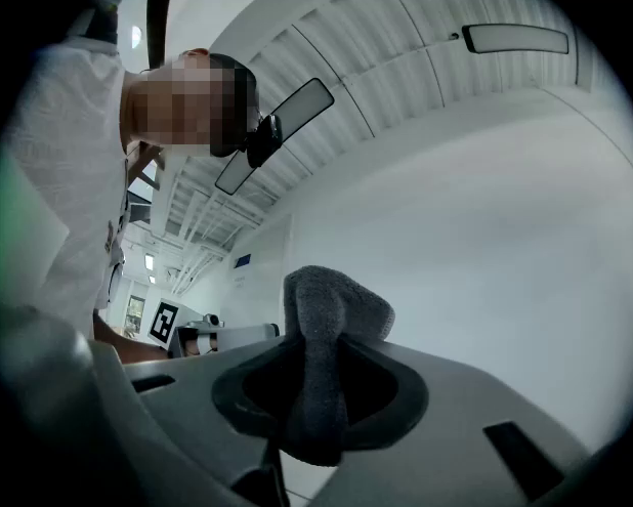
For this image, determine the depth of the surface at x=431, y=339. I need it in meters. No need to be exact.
0.46 meters
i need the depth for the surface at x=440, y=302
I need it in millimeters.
486 millimeters
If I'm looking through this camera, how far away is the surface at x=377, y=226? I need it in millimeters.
795 millimeters
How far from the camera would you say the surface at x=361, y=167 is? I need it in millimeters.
1064 millimeters
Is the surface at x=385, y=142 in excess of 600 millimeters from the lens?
yes
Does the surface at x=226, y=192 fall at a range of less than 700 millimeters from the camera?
no
